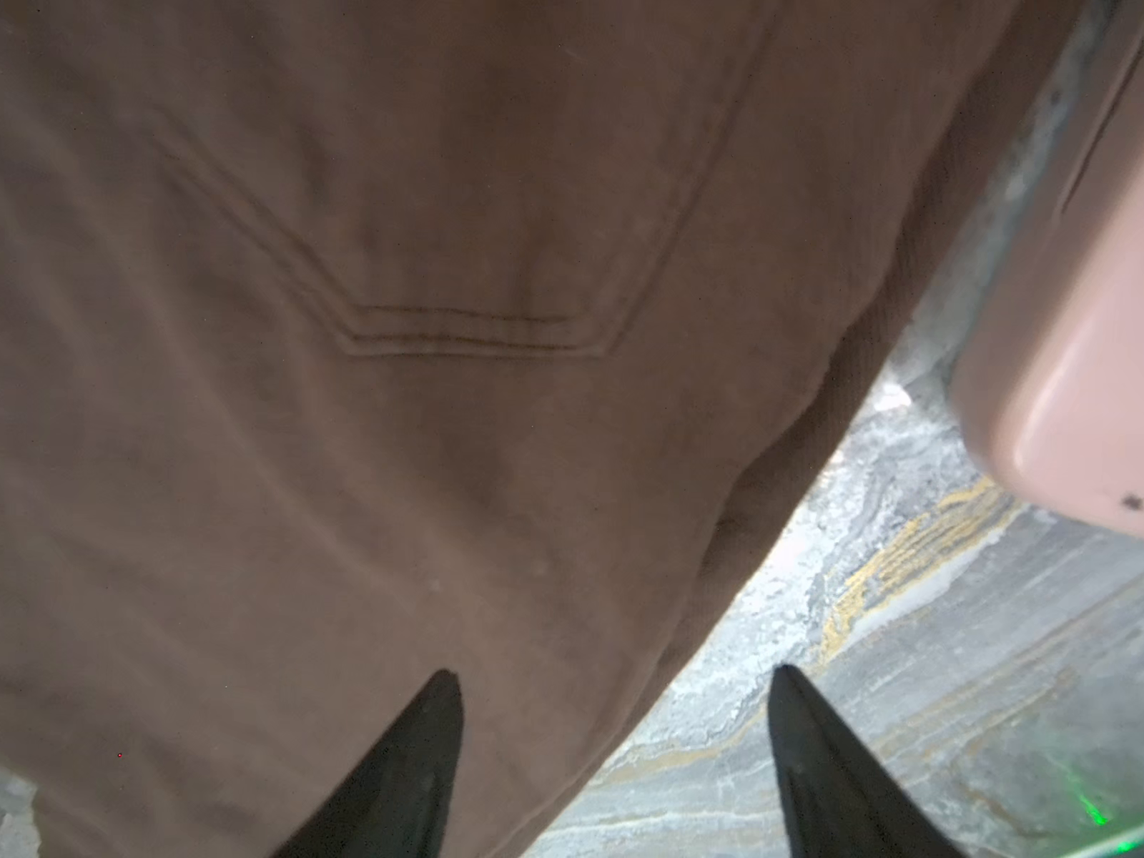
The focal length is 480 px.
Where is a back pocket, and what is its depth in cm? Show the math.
Pixel: (456, 153)
Edges: (192, 178), (701, 178)
Apparent size = 701 - 192 = 509 px
Physical size ~ 10.0 cm
Distance = focal length * physical size / apparent size = 480 * 10.0 / 509 = 9.4 cm
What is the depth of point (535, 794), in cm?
17.8
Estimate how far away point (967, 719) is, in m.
0.135
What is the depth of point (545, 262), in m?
0.098
